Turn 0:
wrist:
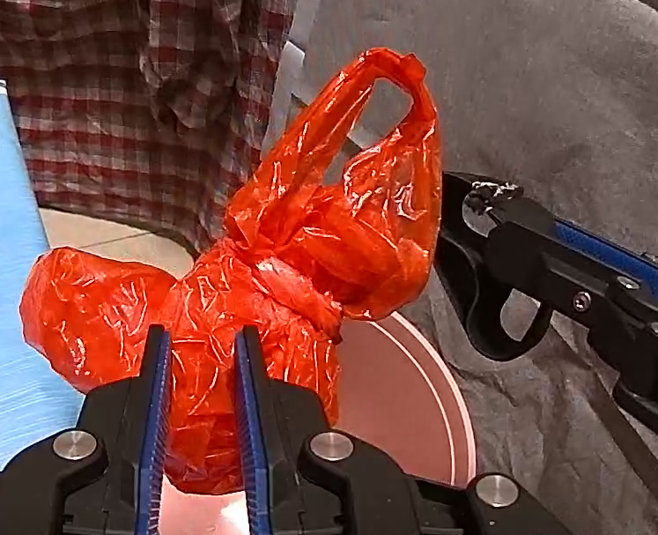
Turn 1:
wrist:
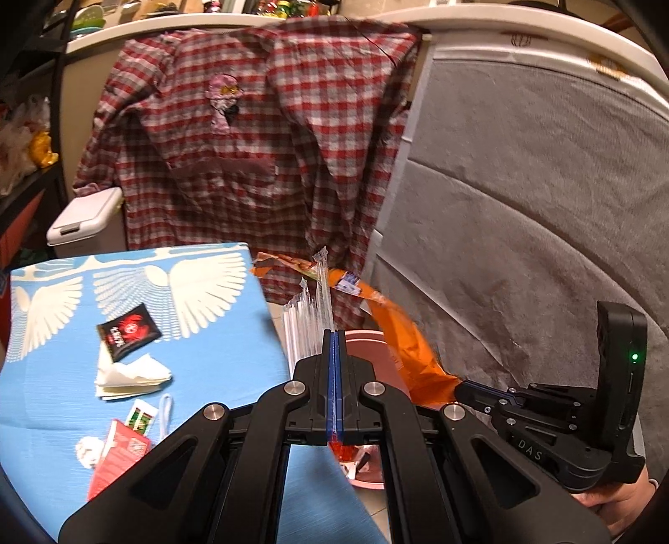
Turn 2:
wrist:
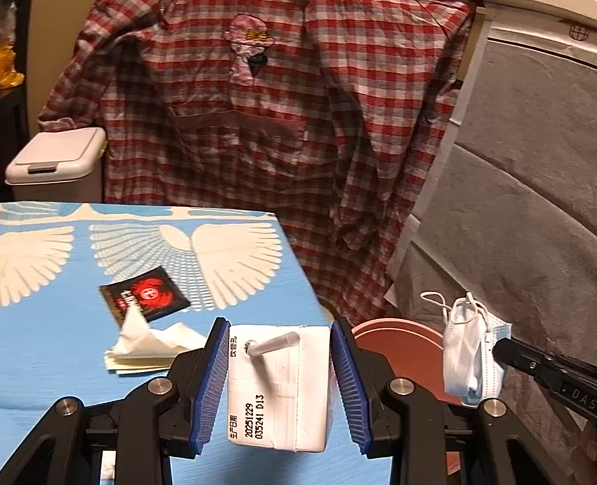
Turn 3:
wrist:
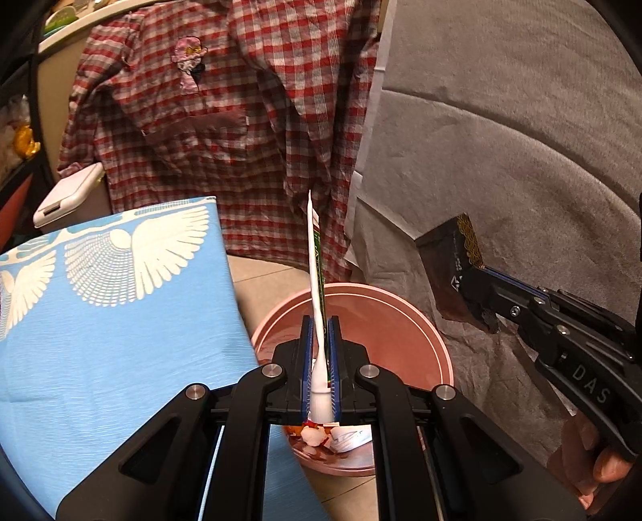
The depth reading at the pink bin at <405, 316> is 33.1 centimetres.
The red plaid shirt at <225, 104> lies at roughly 42.7 centimetres from the camera.
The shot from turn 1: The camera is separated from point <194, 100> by 45.2 centimetres.
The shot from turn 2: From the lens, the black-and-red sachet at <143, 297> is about 32.4 centimetres away.
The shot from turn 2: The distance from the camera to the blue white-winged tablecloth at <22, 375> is 19.1 centimetres.
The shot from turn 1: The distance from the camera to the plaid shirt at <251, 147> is 51.5 centimetres.
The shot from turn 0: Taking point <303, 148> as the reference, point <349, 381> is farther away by 28.8 centimetres.
